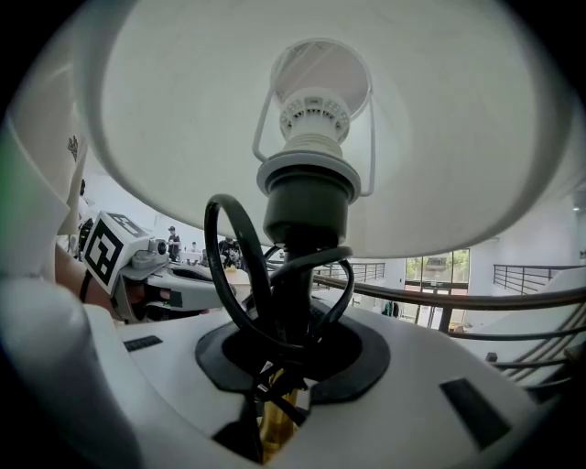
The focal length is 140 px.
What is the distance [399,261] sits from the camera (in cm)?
663.4

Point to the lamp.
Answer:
[307,197]
